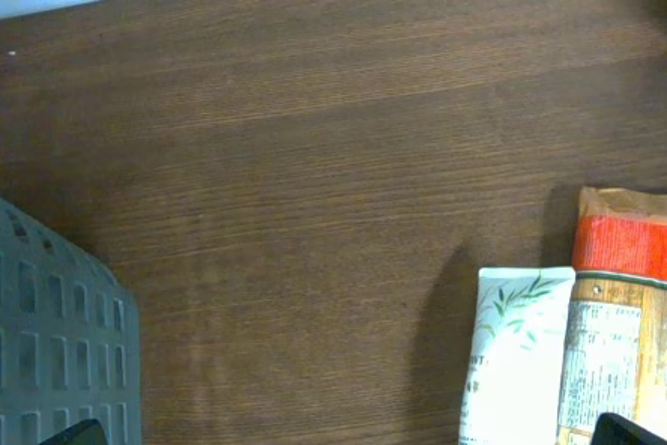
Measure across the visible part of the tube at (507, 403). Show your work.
Actual span ≈ 5.6 cm
Edge pixels: (464, 398), (557, 409)
Apparent span = sqrt((557 - 464)^2 + (409 - 398)^2) = 94 px
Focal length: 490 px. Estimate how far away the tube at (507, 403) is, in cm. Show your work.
Distance = focal length * actual span / apparent span = 490 * 5.6 / 94 = 29.2 cm
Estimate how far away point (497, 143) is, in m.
0.378
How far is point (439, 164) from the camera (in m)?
0.380
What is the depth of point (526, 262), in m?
0.356
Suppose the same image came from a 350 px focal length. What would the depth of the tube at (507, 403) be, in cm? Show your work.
Distance = focal length * actual span / apparent span = 350 * 5.6 / 94 = 20.9 cm
